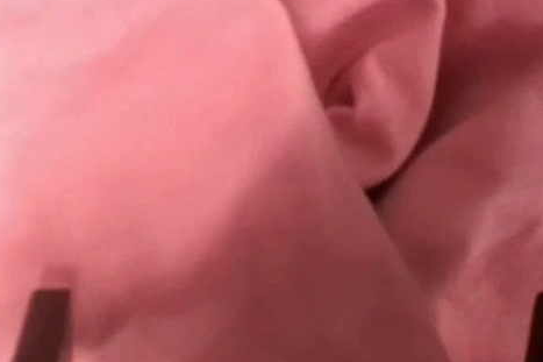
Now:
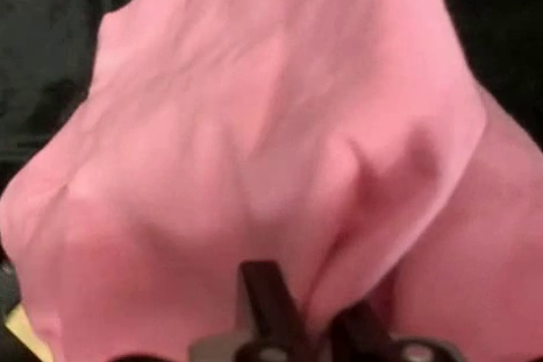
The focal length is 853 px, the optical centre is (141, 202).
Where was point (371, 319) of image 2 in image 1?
on the gripper
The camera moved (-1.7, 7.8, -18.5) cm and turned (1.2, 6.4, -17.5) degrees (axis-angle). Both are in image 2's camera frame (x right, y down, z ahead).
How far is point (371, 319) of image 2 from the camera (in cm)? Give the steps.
Same point in image 1: it moves with the camera, so can't triangulate
Estimated depth ≈ 14.4 cm
